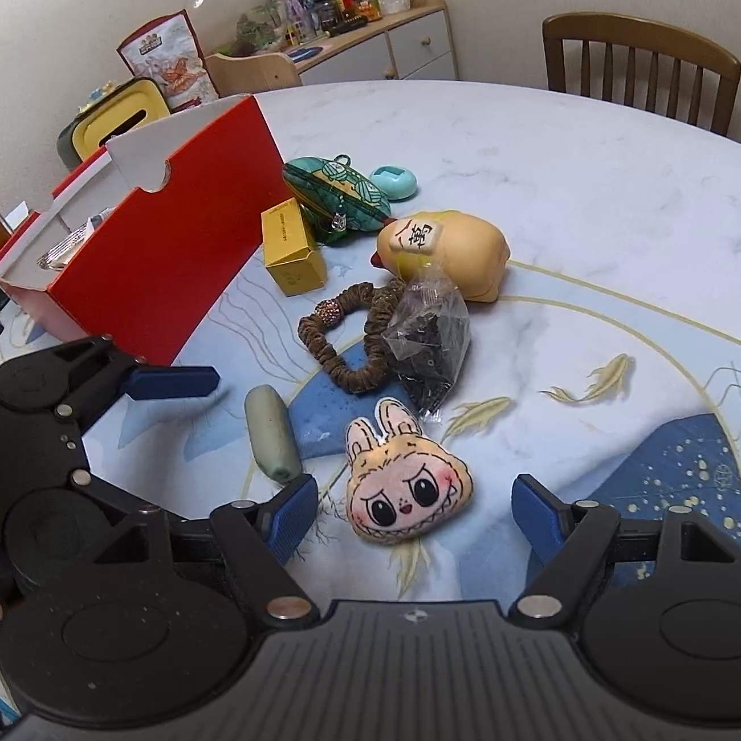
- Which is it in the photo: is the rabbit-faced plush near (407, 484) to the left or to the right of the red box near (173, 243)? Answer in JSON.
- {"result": "right"}
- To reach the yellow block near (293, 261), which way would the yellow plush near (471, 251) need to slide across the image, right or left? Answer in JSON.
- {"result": "left"}
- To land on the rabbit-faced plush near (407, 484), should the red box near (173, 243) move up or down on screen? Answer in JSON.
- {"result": "down"}
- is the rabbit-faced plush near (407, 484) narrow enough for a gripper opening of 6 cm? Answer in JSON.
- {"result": true}
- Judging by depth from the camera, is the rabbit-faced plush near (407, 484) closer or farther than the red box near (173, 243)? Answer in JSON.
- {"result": "closer"}
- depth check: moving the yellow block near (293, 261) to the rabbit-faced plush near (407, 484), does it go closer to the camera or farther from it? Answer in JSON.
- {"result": "closer"}
